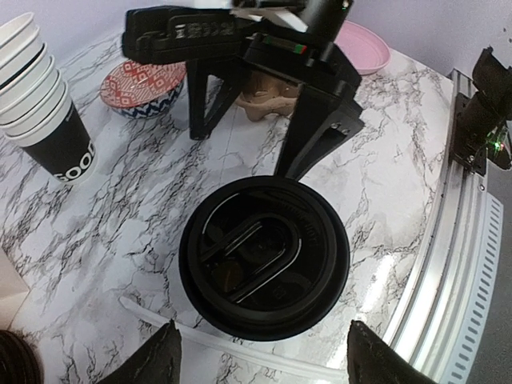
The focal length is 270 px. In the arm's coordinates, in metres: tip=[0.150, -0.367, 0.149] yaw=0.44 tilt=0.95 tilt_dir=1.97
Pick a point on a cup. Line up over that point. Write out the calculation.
Cup: pixel (59, 143)
Spot straight below the gripper: (261, 337)
Error right in the image ≈ -0.205 m
Error up in the image ≈ 0.159 m
Image right, in the arm's axes = (cos(yaw), sin(yaw)) = (cos(0.44), sin(0.44)) = (0.905, 0.426)
Image up, in the arm's axes = (-sin(yaw), cos(yaw)) = (-0.426, 0.905)
Move = error right · image right + error up · image up = -0.205 · (0.905, 0.426) + 0.159 · (-0.426, 0.905) = (-0.253, 0.057) m
Target = tip + move = (0.150, -0.367) + (-0.253, 0.057) = (-0.103, -0.310) m
Distance to move = √((-0.253)² + 0.057²) = 0.259 m
Lined up already (within 0.02 m)? 0.259 ≥ 0.02, so no
